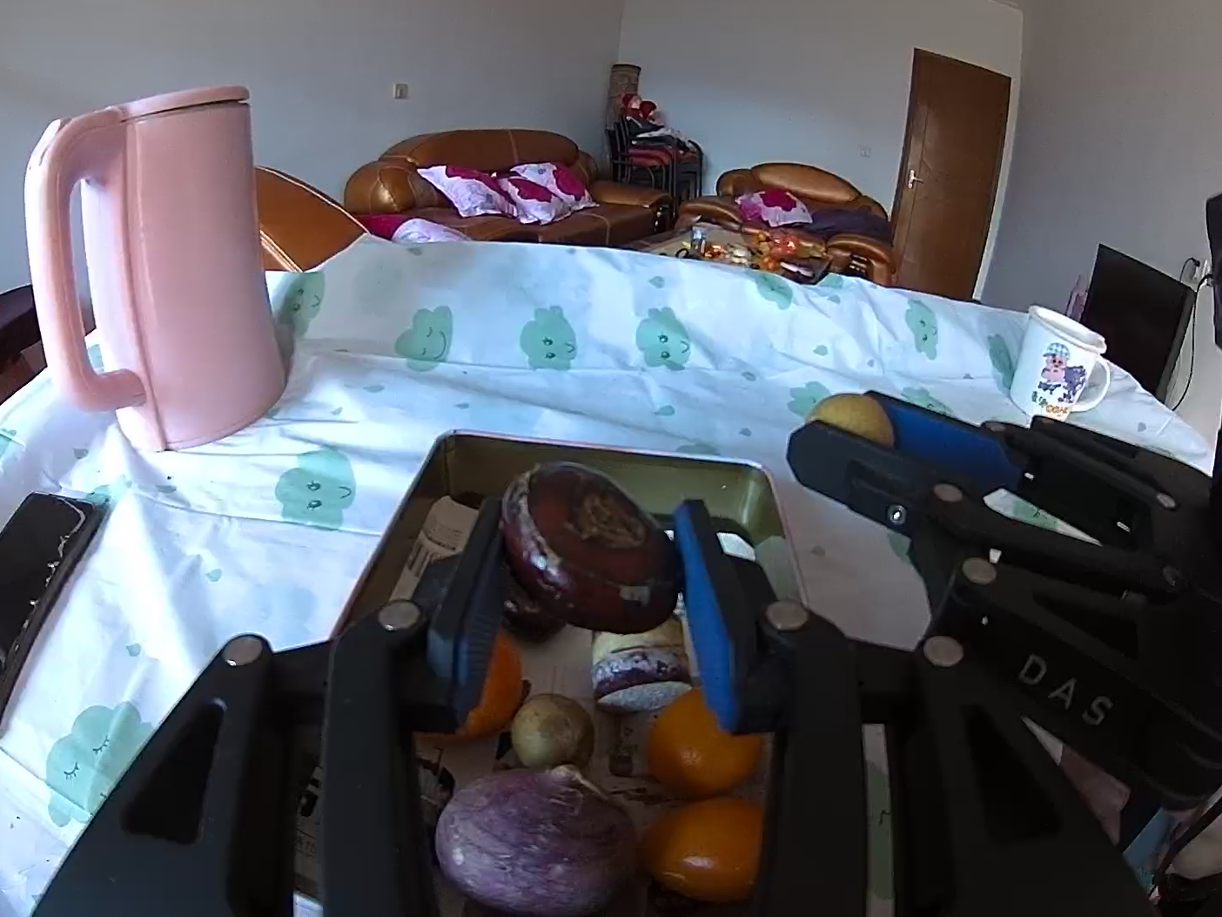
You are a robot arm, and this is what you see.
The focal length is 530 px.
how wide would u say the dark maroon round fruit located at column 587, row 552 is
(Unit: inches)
1.6 inches
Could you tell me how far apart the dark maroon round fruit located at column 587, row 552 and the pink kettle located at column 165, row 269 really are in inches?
11.4 inches
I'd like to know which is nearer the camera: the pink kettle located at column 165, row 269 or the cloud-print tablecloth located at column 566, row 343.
the pink kettle
